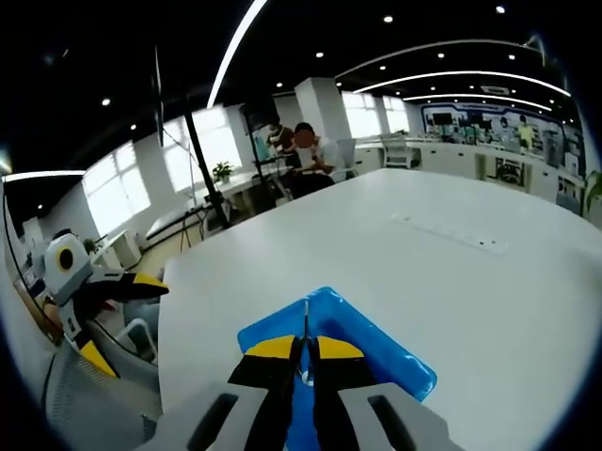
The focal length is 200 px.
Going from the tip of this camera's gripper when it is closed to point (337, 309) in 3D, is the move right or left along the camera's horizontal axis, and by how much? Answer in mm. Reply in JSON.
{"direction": "right", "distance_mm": 35}

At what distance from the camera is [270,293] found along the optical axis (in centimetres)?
32.7

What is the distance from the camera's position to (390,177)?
82.7 cm

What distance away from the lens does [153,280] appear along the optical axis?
0.18m

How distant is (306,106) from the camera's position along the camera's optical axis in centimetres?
337.3

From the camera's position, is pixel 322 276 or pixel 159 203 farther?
pixel 159 203

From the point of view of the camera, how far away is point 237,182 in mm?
2268

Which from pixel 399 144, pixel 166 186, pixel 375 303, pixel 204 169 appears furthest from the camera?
pixel 166 186

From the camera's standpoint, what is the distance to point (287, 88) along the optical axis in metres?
3.60

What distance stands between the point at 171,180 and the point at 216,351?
4363mm

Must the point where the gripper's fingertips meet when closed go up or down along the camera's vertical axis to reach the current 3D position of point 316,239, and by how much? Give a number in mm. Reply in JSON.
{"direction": "up", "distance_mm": 64}

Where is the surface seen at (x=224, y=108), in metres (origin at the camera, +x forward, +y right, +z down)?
(3.451, -1.748, -2.917)

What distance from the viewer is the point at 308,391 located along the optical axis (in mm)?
163

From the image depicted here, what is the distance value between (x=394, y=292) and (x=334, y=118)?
399.3 cm

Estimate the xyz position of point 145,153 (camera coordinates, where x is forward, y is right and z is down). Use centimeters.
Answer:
(290.8, -332.5, -182.5)

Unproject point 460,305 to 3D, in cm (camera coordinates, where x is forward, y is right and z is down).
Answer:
(19.6, 21.1, 8.8)

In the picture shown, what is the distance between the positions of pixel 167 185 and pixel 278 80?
3.20 metres

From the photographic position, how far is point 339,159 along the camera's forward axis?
1.97 m

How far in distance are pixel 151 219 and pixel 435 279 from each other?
15.377ft

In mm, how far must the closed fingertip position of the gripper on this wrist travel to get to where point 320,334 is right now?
117

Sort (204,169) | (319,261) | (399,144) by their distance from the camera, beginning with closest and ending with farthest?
(319,261), (204,169), (399,144)

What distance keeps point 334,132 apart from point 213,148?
2.54 metres

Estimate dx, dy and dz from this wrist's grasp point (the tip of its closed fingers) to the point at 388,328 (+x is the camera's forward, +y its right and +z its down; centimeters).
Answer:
(8.6, 10.1, 4.6)

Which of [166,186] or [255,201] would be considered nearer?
[255,201]

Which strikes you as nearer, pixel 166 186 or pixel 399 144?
pixel 399 144

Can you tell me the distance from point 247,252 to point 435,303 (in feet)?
1.38

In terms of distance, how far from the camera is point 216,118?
136.38 inches
